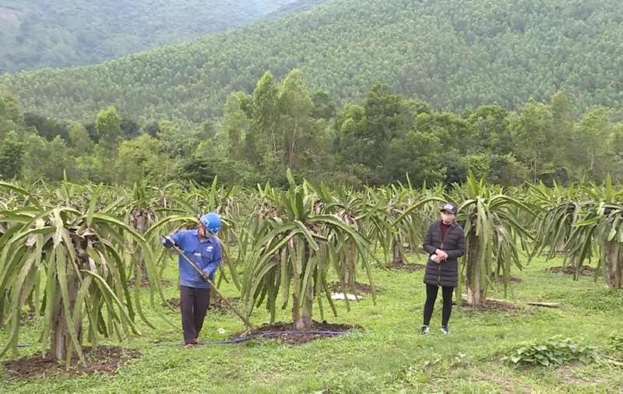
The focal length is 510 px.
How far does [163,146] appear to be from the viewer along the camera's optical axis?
115ft

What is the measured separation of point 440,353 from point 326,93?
4090 centimetres

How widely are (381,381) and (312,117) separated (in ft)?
129

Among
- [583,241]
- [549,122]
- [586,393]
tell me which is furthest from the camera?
[549,122]

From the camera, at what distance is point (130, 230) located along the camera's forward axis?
445 centimetres

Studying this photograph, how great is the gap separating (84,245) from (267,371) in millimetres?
1963

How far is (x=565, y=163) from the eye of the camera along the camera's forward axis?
134ft

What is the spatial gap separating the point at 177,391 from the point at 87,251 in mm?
1391

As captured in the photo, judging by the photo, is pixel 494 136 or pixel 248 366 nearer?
pixel 248 366

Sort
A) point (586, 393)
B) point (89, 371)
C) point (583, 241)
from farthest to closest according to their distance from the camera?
1. point (583, 241)
2. point (89, 371)
3. point (586, 393)

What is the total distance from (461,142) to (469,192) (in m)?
36.2

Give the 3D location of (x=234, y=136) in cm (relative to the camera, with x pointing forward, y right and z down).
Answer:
(3725, -562, -442)

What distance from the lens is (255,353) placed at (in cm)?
510

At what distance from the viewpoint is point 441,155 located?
36969 millimetres

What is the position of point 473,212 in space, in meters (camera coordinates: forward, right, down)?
(6.94, 2.21, 0.21)

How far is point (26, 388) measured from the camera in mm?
3973

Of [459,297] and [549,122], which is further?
[549,122]

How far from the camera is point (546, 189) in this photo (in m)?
11.9

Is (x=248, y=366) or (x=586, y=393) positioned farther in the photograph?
(x=248, y=366)

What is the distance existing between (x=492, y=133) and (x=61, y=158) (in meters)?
33.5

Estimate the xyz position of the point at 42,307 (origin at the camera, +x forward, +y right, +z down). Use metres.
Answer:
(5.25, -2.78, 1.14)

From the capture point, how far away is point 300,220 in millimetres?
5781

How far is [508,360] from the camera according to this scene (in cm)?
429
